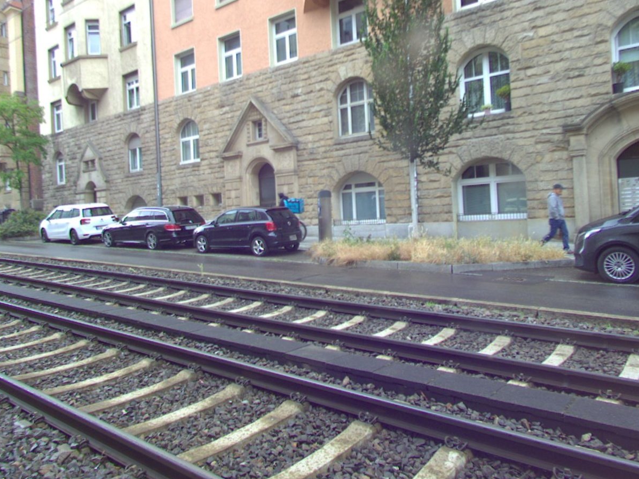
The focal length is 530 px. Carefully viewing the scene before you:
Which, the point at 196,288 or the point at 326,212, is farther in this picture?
the point at 326,212

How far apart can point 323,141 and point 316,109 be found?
122 cm

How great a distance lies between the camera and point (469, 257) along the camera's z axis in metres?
11.7

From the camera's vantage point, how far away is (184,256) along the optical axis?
17.2 metres

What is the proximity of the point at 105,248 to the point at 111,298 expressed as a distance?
12167 mm

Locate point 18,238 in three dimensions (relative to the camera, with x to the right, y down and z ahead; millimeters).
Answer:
(-15130, -66, 26038)

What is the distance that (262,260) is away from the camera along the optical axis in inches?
591

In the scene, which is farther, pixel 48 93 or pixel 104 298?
pixel 48 93

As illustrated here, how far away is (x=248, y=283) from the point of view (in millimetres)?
10027

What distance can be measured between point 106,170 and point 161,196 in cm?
518

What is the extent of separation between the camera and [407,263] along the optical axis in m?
12.3

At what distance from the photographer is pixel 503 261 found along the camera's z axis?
39.0ft

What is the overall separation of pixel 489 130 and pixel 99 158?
2174 centimetres

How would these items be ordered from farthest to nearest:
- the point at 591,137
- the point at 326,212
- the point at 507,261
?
the point at 326,212 → the point at 591,137 → the point at 507,261

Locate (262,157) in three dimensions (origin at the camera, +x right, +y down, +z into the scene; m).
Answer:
(-2.30, -3.23, 21.21)

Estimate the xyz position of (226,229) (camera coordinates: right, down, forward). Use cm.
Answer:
(-289, -32, 1630)

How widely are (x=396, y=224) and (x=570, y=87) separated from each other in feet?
21.0

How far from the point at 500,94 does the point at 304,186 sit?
7.73m

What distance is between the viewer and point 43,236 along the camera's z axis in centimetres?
2357

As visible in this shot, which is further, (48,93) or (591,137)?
(48,93)

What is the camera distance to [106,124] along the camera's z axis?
93.5 feet

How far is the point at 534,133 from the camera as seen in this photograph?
14.9 meters

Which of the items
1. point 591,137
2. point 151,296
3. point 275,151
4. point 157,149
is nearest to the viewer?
point 151,296
